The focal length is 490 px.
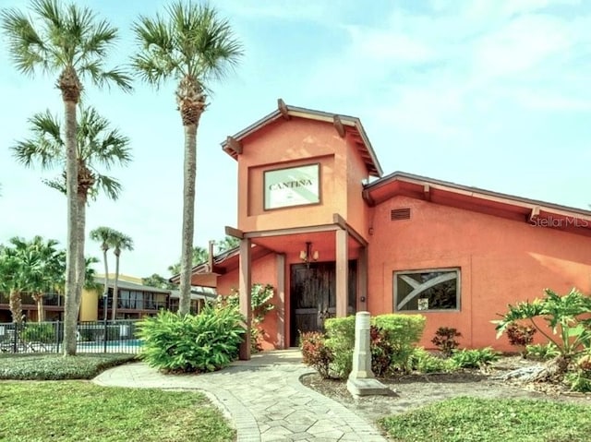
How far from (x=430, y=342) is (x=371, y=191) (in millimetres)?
4103

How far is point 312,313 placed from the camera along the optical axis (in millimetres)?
14188

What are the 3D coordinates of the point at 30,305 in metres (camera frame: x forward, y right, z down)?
(39.06, -21.10, 6.75)

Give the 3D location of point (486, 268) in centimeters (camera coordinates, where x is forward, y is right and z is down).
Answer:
(1194, 463, 117)

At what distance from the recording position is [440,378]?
336 inches

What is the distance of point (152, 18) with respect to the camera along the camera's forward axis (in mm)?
12547

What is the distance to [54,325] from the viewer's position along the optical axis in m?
17.2

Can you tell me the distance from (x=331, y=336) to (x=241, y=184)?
5.25 metres

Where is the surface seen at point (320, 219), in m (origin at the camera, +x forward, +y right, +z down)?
(11.64, 0.60, -0.04)

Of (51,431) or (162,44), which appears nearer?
(51,431)

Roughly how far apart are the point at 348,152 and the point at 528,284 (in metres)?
5.23

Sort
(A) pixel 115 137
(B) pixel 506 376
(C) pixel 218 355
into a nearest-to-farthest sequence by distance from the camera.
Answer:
1. (B) pixel 506 376
2. (C) pixel 218 355
3. (A) pixel 115 137

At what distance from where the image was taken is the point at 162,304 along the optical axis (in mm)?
54500

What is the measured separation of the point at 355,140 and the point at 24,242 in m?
21.6

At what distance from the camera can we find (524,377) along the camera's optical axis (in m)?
8.02

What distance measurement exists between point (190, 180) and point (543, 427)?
9646mm

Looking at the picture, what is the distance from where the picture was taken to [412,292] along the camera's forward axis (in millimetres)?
12742

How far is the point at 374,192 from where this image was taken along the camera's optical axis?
13.0 m

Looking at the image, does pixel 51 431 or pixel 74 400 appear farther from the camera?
pixel 74 400

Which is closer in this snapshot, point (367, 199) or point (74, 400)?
point (74, 400)

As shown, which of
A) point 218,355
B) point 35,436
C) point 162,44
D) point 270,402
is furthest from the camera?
point 162,44

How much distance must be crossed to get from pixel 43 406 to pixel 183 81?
855 centimetres

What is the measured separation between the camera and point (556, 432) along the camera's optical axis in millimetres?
5242
